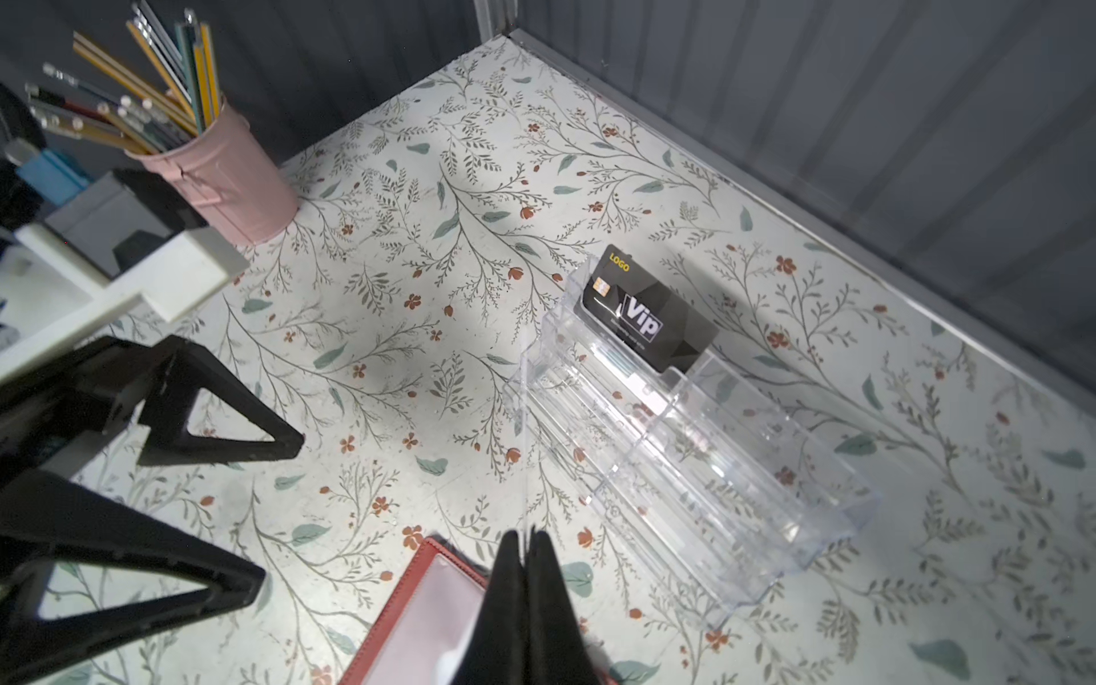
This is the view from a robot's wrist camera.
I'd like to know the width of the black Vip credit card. 0.045 m
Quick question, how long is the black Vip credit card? 0.084 m
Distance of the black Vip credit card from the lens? 0.247 m
